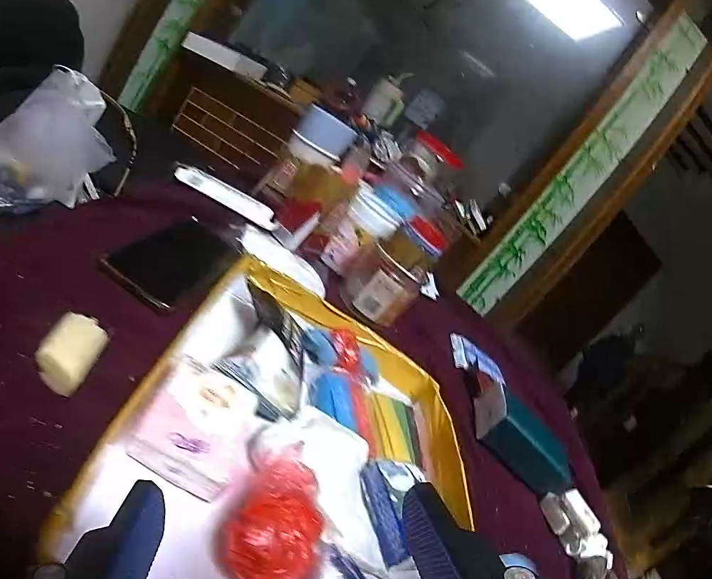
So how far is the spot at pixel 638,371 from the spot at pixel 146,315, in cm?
Approx. 365.2 centimetres
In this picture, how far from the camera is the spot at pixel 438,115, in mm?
Approx. 1447 millimetres
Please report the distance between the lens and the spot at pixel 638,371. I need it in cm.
Approx. 296.1 centimetres
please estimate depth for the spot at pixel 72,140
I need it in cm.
Approx. 73.4 centimetres
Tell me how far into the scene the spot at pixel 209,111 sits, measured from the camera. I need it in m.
Approx. 1.327 metres
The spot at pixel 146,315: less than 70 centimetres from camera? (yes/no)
Yes
